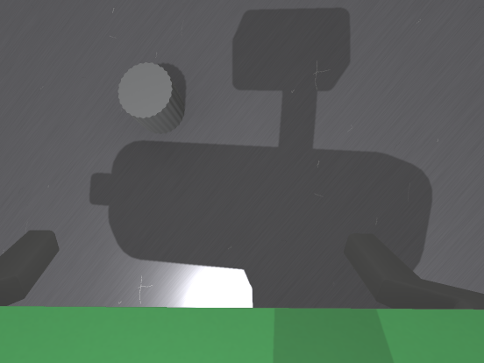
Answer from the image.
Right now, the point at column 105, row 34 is 6.5 inches from the gripper tips.
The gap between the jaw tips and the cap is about 3.5 inches.
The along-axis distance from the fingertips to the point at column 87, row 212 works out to 2.9 inches.
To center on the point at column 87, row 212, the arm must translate left.
